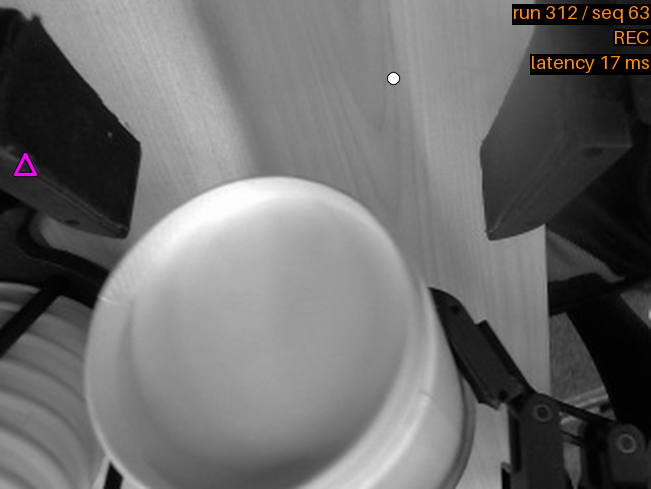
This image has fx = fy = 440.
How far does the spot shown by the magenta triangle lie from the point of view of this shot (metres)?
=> Approx. 0.069 m
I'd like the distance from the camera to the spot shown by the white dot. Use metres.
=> Approx. 0.175 m
